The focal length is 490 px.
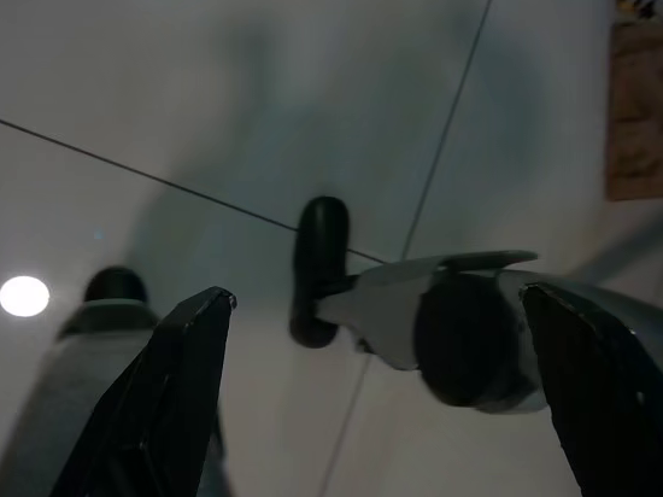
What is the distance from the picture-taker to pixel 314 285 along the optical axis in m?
0.594

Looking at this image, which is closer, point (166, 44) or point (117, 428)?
point (117, 428)

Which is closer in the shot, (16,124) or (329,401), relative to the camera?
(16,124)

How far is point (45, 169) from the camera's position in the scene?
1.606 ft

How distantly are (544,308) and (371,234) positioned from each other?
1.786ft

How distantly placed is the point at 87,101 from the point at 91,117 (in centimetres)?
1.6

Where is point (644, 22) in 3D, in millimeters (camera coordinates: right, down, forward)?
(530, -383, 820)

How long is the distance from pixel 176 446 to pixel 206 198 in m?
0.500

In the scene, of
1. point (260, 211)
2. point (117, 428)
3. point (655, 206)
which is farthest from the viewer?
point (655, 206)

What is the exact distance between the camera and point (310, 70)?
57.9 centimetres

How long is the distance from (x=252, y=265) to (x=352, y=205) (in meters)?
0.150

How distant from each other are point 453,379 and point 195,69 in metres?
0.417

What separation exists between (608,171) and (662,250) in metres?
0.228

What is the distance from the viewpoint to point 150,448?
2.68 inches

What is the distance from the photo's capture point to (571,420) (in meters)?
0.093

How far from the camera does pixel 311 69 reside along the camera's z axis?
22.79 inches

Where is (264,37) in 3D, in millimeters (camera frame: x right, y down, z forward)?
(-76, -239, 551)

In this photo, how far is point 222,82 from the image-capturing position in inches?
21.22

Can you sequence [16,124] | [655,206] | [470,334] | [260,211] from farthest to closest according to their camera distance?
1. [655,206]
2. [260,211]
3. [16,124]
4. [470,334]

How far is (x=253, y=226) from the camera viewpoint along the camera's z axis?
582 mm

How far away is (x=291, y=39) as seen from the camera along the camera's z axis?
563 millimetres

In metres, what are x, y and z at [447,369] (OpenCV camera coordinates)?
(0.073, 0.076, 0.308)

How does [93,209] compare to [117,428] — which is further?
[93,209]
